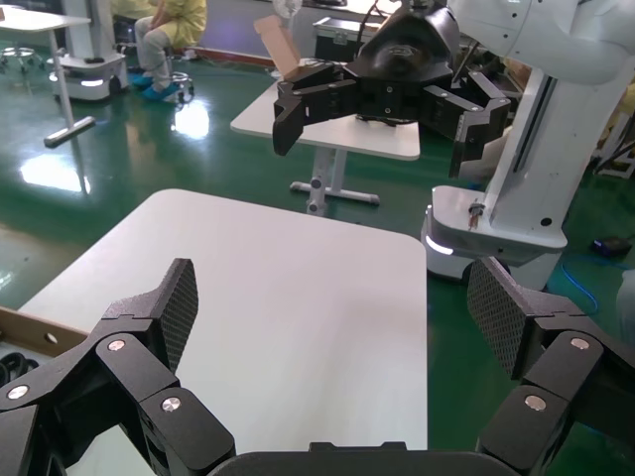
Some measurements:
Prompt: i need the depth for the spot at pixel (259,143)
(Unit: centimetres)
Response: approximately 334.9 cm

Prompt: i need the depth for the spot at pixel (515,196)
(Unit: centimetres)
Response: approximately 185.5 cm

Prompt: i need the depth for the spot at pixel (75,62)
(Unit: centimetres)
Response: approximately 347.0 cm

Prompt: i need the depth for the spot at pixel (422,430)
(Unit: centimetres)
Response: approximately 52.2 cm

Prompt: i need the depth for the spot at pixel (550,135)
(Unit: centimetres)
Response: approximately 169.0 cm

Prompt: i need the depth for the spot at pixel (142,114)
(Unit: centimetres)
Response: approximately 367.8 cm

